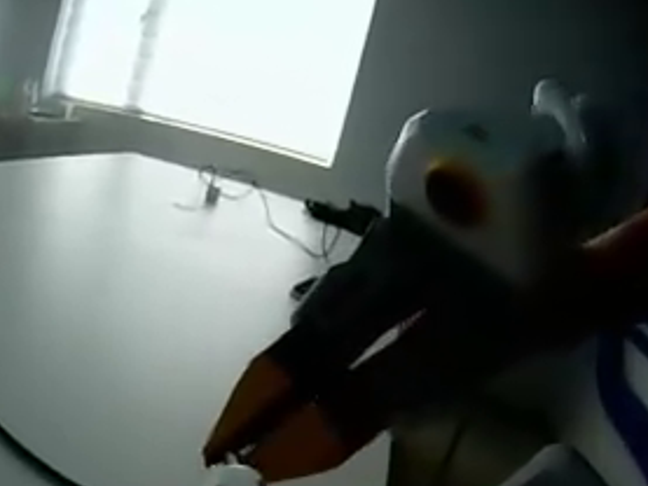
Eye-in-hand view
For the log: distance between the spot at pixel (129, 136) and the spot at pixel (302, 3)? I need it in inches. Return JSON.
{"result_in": 47.8}
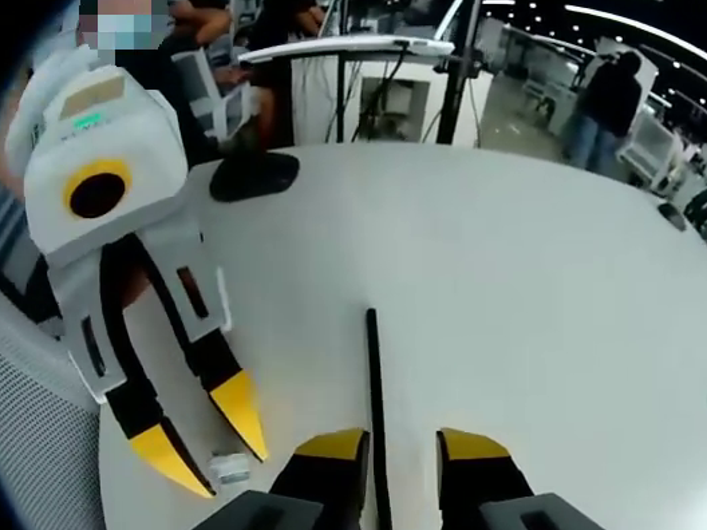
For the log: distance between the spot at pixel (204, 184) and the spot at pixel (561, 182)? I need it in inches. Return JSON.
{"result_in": 19.7}
